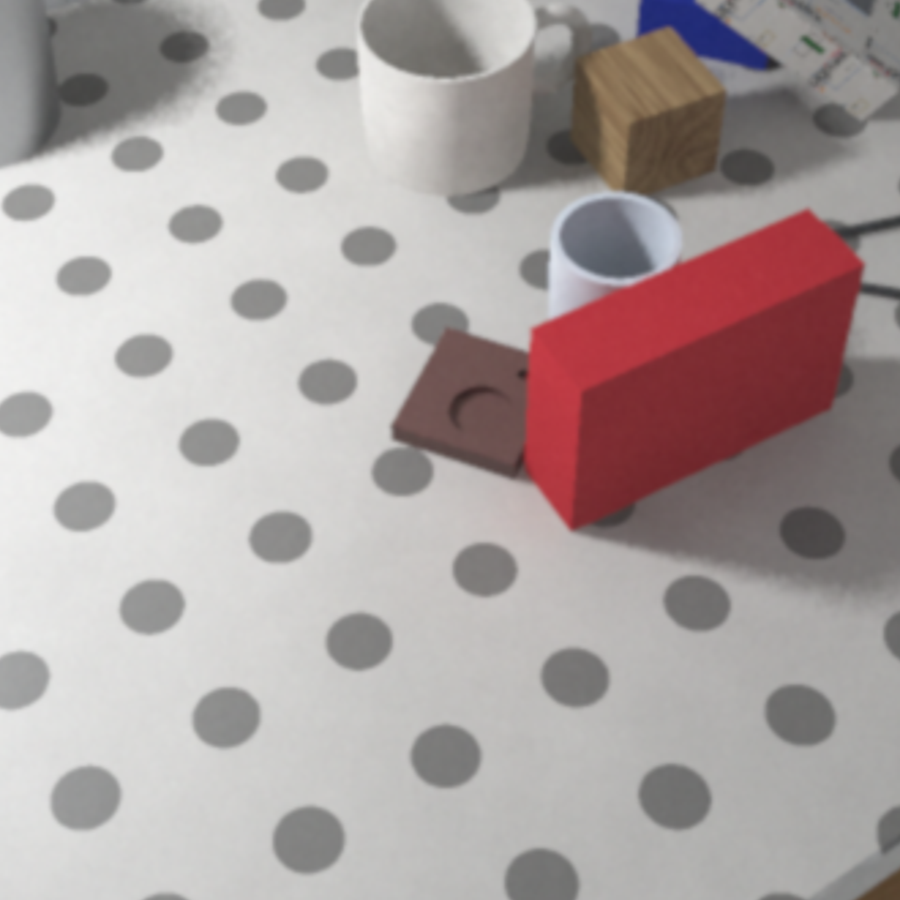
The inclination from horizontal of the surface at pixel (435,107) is 90 degrees.
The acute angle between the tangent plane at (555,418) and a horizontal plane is 90 degrees.
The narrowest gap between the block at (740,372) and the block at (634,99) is 112 mm.
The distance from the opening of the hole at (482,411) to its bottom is 4 mm.
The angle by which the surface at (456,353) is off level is 0 degrees.
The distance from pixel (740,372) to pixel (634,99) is 172 mm.
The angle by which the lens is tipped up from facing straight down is 38 degrees.
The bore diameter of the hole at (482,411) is 28 mm.
